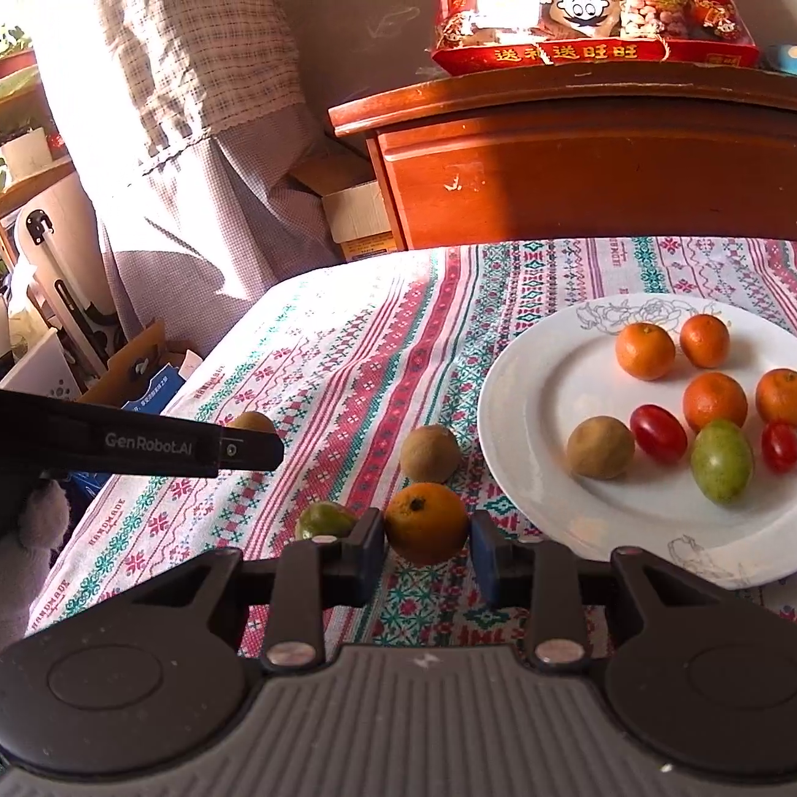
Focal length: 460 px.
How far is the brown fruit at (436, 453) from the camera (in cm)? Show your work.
Real size ≈ 2.7 cm
Opposite edges: (401, 453), (461, 453)
Size in pixels = 461 - 401 = 60 px
Depth = focal length × real size / size in pixels = 460 × 2.7 / 60 = 20.7 cm
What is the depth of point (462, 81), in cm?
29.0
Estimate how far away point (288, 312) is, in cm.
40.4
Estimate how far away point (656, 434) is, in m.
0.18
